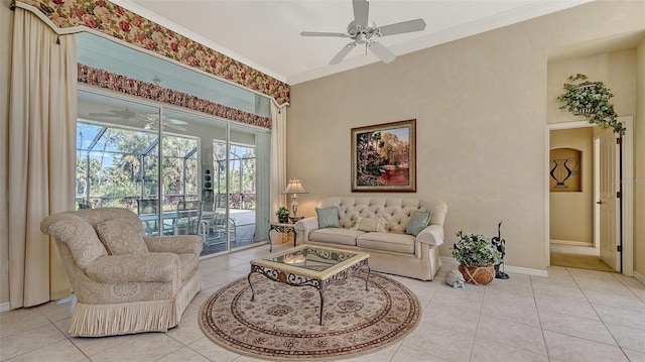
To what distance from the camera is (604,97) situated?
358 cm

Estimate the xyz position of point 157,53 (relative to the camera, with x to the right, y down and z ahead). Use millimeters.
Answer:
(-2251, -1734, 3799)

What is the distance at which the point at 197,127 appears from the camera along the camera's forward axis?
179 inches

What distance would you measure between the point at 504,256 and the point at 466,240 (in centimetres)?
86

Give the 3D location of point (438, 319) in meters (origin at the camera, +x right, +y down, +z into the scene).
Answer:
(1.03, 1.22, 2.46)

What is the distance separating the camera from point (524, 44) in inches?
144

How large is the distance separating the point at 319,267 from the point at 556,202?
5.61 metres

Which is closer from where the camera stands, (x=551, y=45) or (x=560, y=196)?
(x=551, y=45)

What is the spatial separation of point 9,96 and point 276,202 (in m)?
3.85

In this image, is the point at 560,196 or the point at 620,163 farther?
the point at 560,196

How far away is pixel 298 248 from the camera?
3.35m

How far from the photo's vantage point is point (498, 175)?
3834mm

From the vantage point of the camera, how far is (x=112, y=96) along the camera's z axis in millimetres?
3490

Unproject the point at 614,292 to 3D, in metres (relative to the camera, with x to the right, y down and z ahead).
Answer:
(3.15, 1.21, 3.00)

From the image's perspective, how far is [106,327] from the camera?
85.0 inches

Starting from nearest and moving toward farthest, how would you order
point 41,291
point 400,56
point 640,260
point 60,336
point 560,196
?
1. point 60,336
2. point 41,291
3. point 640,260
4. point 400,56
5. point 560,196

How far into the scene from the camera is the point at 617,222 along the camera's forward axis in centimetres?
375

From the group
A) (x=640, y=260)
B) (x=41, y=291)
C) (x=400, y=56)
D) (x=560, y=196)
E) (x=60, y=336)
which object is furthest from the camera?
(x=560, y=196)

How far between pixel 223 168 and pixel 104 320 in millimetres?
2989

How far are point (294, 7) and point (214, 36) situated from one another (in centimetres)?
153

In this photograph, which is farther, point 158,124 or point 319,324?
point 158,124

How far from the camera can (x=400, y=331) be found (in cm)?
225

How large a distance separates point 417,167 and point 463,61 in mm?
1678
